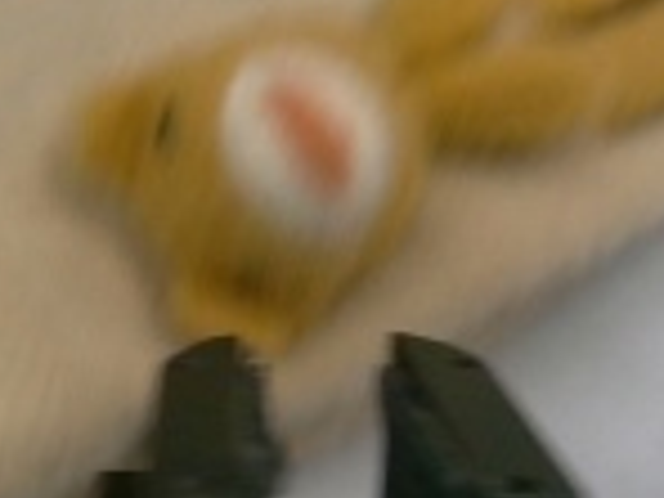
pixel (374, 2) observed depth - 18 centimetres.
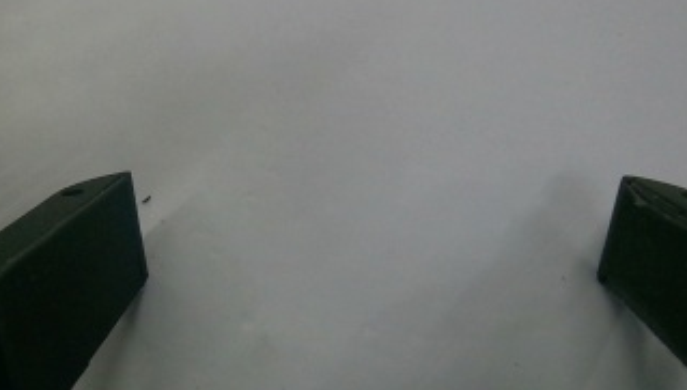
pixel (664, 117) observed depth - 12 centimetres.
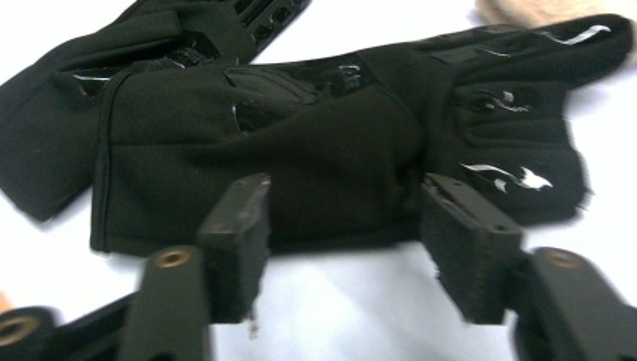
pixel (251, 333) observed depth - 12 centimetres.
